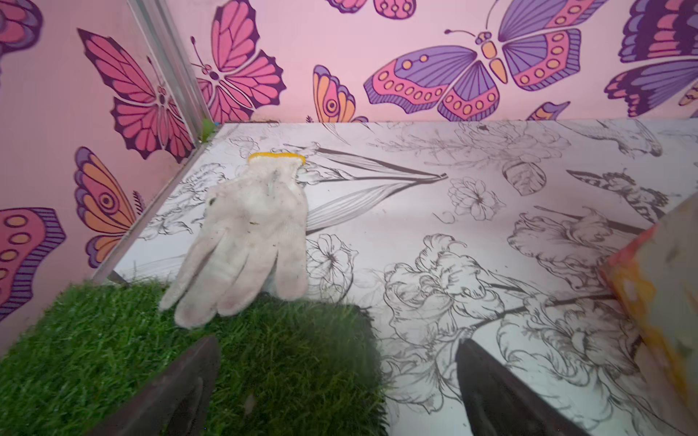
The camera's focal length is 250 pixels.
How far in front of the tool tip does the grey-white glove at <246, 242> sit along the tool axis, ignoring sideways offset?

137 millimetres.

Need the left-right offset of the grey-white glove at <246, 242> wrt the fingertips.

Left 82 millimetres.

